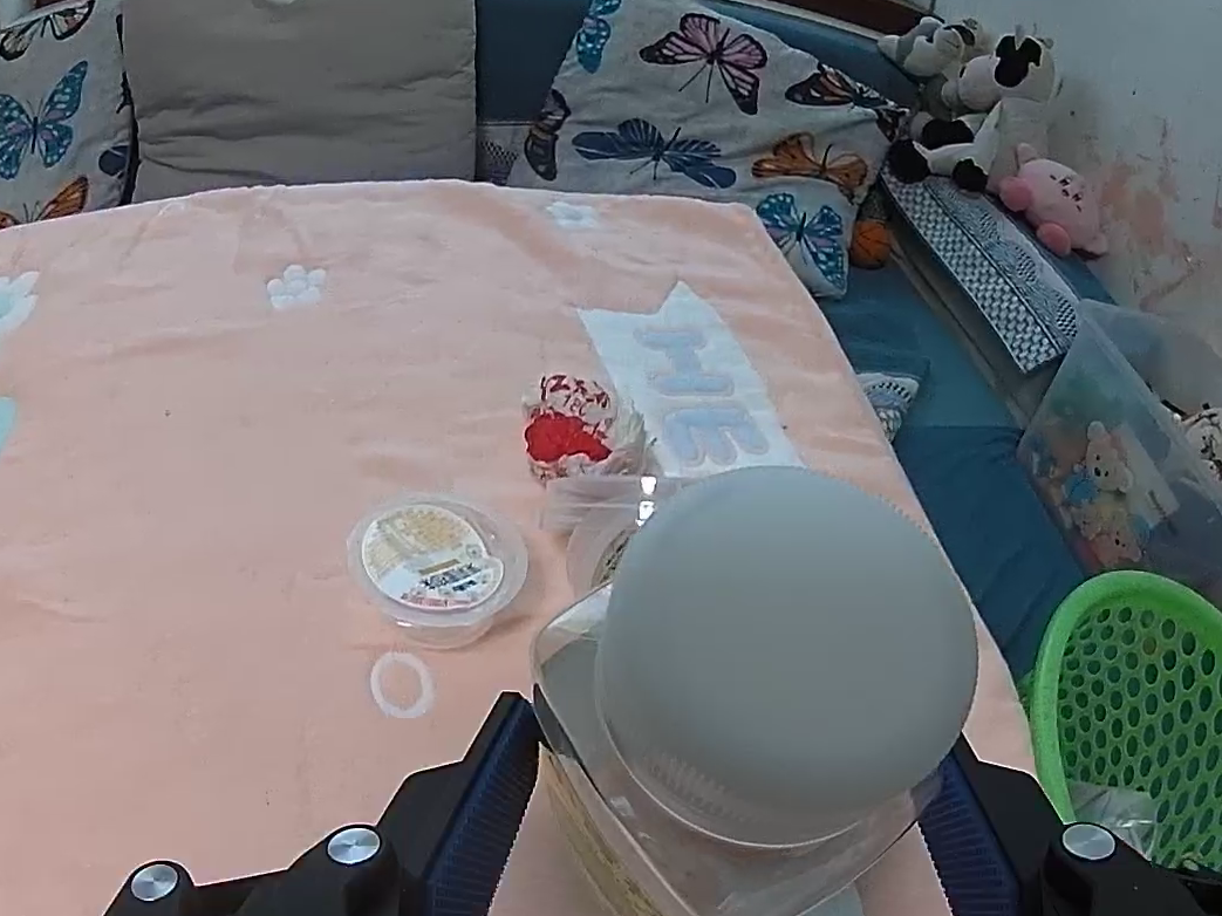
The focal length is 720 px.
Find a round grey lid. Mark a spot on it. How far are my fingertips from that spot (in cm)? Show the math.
Where the fingertips would meet: pixel (711, 710), depth ~ 13.1 cm
Round grey lid: pixel (790, 636), depth ~ 9.0 cm
Ahead = object depth - fingertip depth = 9.0 - 13.1 = -4.1 cm
Right of the fingertips ~ 1.0 cm
Down from the fingertips ~ -2.0 cm
Total distance = sqrt(ahead**2 + right**2 + down**2) = sqrt((-4.1)**2 + 1.0**2 + (-2.0)**2) = 4.7 cm
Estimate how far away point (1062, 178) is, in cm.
103.6
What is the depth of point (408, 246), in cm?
42.8
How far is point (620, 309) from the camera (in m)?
0.442
